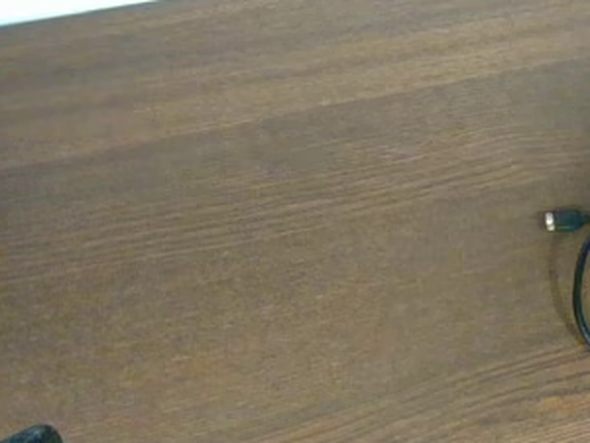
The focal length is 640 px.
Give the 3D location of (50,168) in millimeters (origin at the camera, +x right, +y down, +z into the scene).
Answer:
(-185, -40, 522)

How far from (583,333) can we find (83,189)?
382 mm

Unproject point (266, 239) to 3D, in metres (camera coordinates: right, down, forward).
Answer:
(-0.019, 0.013, 0.478)

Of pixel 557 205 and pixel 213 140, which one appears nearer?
pixel 557 205

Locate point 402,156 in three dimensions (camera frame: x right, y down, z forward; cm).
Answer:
(8.5, -5.1, 50.0)

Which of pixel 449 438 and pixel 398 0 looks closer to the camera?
pixel 449 438

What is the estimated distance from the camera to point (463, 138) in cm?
50.3

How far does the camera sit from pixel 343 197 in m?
0.488

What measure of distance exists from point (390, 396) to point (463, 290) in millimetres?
92

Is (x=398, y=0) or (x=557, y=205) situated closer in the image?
(x=557, y=205)

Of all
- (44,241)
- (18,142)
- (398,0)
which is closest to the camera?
(44,241)

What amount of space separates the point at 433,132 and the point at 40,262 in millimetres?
310

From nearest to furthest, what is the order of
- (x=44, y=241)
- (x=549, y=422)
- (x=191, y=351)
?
(x=549, y=422)
(x=191, y=351)
(x=44, y=241)

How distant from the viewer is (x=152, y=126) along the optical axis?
53.2 cm

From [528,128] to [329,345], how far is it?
24.0 cm

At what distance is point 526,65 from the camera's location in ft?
1.746

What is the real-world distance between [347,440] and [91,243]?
0.233 meters

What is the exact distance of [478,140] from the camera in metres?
0.501

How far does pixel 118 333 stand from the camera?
1.490ft

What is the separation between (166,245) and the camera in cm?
48.2

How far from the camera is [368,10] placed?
57.2cm

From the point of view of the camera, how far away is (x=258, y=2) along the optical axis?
585 millimetres

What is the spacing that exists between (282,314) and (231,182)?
115 mm
